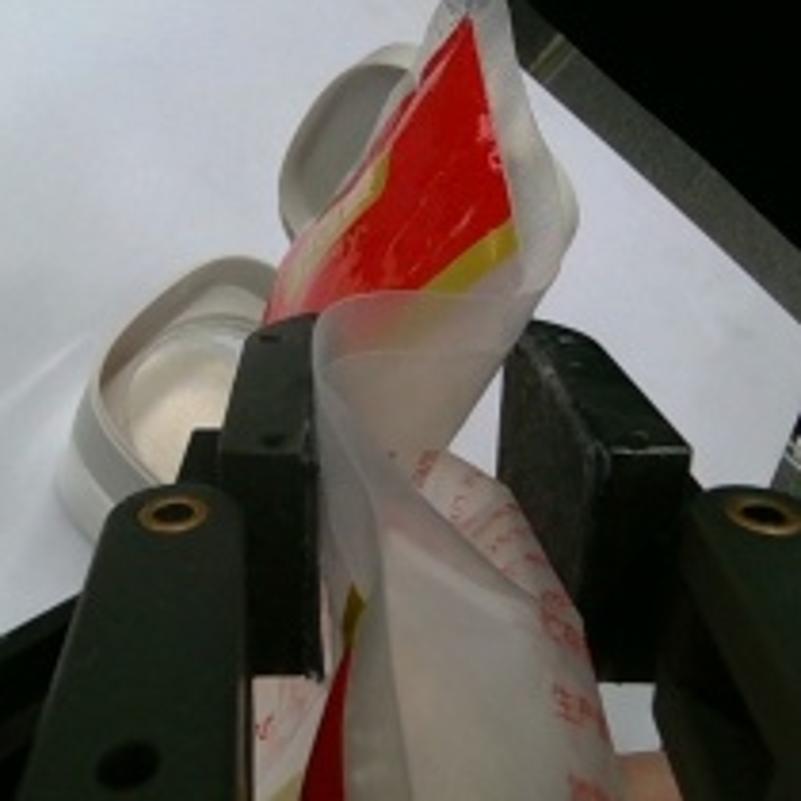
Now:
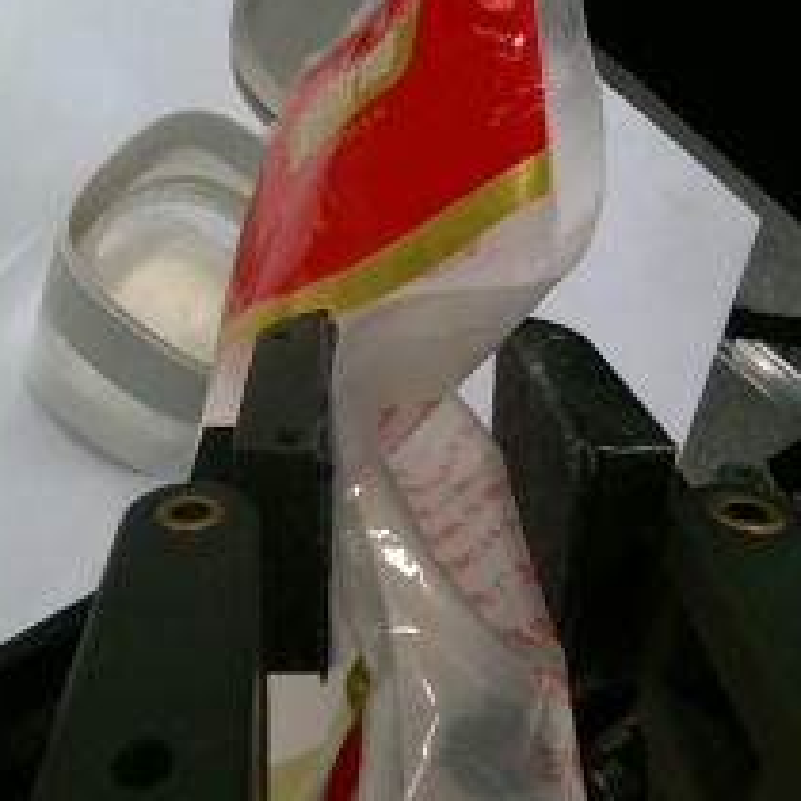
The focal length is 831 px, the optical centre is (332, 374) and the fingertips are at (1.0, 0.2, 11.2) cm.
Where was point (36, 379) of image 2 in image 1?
[65, 487]
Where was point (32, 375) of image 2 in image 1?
[61, 482]
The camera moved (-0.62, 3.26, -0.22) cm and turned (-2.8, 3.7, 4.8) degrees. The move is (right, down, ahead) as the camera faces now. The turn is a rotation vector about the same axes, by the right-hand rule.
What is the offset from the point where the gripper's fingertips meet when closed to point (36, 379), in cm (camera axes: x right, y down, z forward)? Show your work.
In image 1: (65, 487)
Lens distortion: small
Corrected for the turn = (65, 487) rotated by (2.8, -3.7, -4.8) degrees = (15, 473)
Disparity in y = 473 - 379 = 94 px
Pixels from centre = 473 - 374 = 99 px
Depth = (focal length · move down - pixels from centre · move ahead) / disparity = (831 · 3.26 - 99 · (-0.22)) / 94 = (2709.06 - (-21.78)) / 94 = 2730.84 / 94 = 29.1 cm
Right of the camera = (x - centre x) · depth / focal length = (36 - 332) · 29.1 / 831 = -10.4 cm
Down from the camera = (y - centre y) · depth / focal length = (379 - 374) · 29.1 / 831 = 0.2 cm
From the fingertips = (right, down, depth) - fingertips = (-10.4, 0.2, 29.1) - (1.0, 0.2, 11.2) = (-11.4, 0.0, 17.9) cm
Would the fingertips close on that exact spot? no
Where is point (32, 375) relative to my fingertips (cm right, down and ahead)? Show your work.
In image 1: (61, 482)
Lens distortion: small
Corrected for the turn = (61, 482) rotated by (2.8, -3.7, -4.8) degrees = (11, 468)
Disparity in y = 468 - 375 = 93 px
Pixels from centre = 468 - 374 = 94 px
Depth = (focal length · move down - pixels from centre · move ahead) / disparity = (831 · 3.26 - 94 · (-0.22)) / 93 = (2709.06 - (-20.68)) / 93 = 2729.74 / 93 = 29.4 cm
Right of the camera = (x - centre x) · depth / focal length = (32 - 332) · 29.4 / 831 = -10.6 cm
Down from the camera = (y - centre y) · depth / focal length = (375 - 374) · 29.4 / 831 = 0.0 cm
From the fingertips = (right, down, depth) - fingertips = (-10.6, 0.0, 29.4) - (1.0, 0.2, 11.2) = (-11.6, -0.2, 18.2) cm
Would the fingertips close on that exact spot? no
